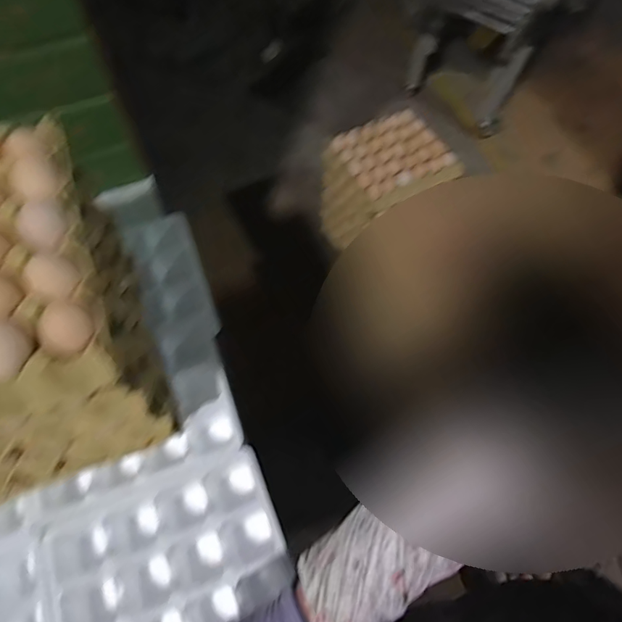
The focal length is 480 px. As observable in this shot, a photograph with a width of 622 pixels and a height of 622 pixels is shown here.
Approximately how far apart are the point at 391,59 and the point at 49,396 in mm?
2596

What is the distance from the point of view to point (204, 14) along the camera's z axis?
2308 mm

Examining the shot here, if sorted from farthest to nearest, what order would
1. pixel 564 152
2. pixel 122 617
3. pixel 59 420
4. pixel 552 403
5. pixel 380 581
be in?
pixel 564 152 → pixel 552 403 → pixel 122 617 → pixel 59 420 → pixel 380 581

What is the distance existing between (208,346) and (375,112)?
6.190 feet

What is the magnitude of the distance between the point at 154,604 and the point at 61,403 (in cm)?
31.4

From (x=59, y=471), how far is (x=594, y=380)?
3.257 ft

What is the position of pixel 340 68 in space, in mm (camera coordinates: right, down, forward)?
(152, -1254, 2485)

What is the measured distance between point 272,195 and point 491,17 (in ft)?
3.434

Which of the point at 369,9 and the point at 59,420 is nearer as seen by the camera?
the point at 59,420

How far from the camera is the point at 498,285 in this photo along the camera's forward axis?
1.101 metres

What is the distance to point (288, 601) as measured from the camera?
14.12 inches

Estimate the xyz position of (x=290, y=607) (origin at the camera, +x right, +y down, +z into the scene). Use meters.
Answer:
(-0.015, 0.220, 0.357)

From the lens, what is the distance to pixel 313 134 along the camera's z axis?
6.740 feet

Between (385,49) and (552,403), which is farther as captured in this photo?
(385,49)

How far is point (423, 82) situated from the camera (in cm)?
209.7

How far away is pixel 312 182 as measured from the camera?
2093mm

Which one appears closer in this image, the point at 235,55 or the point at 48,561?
the point at 48,561

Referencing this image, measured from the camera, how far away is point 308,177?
208.8 centimetres

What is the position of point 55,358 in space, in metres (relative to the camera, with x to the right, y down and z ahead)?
(-0.194, 0.036, 0.364)

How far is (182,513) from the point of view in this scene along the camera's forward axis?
0.589m

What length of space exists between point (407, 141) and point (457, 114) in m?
0.834

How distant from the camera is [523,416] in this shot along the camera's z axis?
1080mm

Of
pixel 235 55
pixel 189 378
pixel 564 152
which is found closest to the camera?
pixel 189 378
